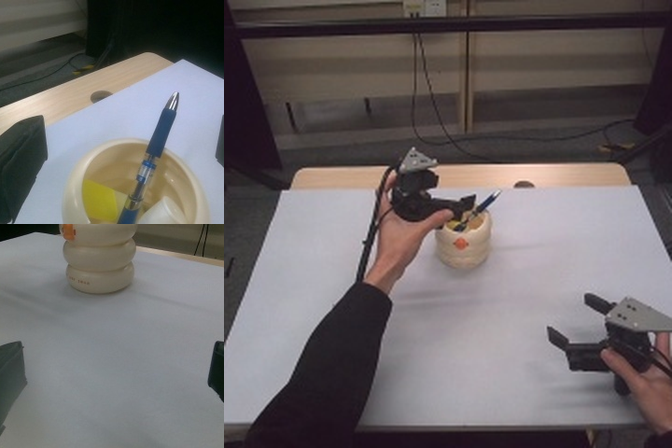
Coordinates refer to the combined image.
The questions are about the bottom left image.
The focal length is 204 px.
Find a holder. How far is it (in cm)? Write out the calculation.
Location: (100, 261)
Edges: (65, 259), (131, 259)
Size in pixels = 131 - 65 = 66 px
True size ~ 8.9 cm
Distance from the camera = focal length * true size / size in pixels = 204 * 8.9 / 66 = 27.5 cm
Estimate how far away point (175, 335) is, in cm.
21.1
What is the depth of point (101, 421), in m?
0.141
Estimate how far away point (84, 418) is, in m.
0.143
